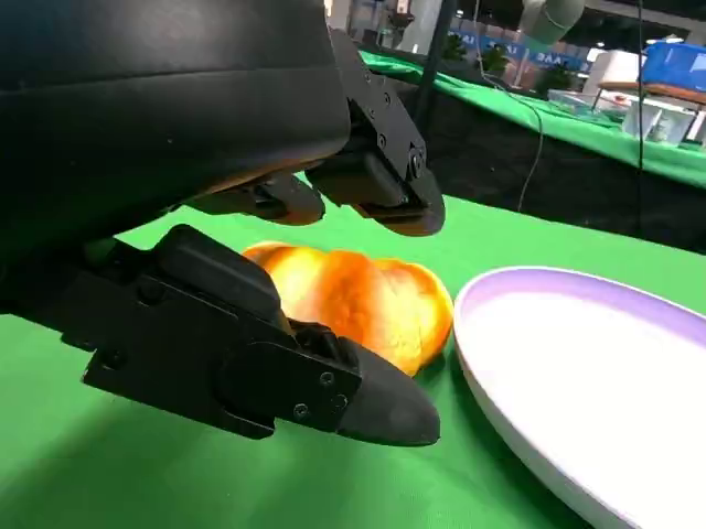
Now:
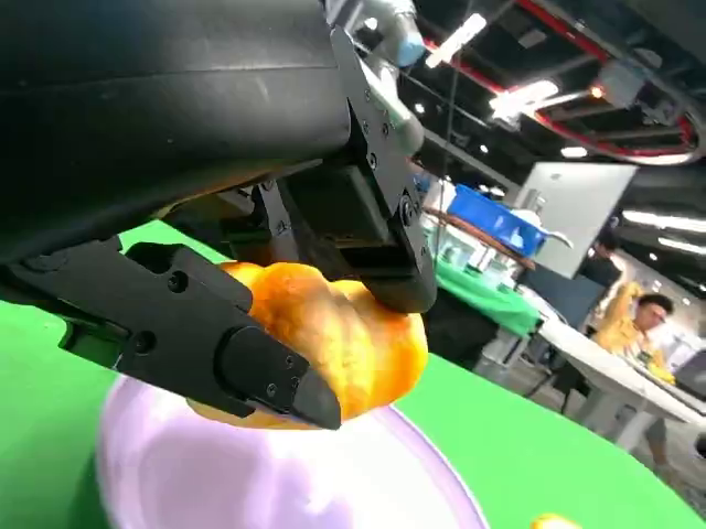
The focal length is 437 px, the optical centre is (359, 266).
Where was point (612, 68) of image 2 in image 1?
out of view
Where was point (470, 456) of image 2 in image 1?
out of view
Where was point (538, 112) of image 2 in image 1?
out of view
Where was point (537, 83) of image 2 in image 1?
out of view
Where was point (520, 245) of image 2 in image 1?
out of view
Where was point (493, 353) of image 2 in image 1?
out of view
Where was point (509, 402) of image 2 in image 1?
out of view
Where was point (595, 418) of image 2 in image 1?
out of view
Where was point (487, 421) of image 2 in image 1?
out of view
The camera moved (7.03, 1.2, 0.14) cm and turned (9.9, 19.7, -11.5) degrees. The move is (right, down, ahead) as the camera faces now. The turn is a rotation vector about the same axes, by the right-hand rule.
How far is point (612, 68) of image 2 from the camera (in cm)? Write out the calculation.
In image 1: out of view, so can't triangulate
Depth by eye ≈ 418.5 cm
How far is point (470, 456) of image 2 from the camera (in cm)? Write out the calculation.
In image 1: out of view, so can't triangulate
Depth by eye ≈ 34.5 cm
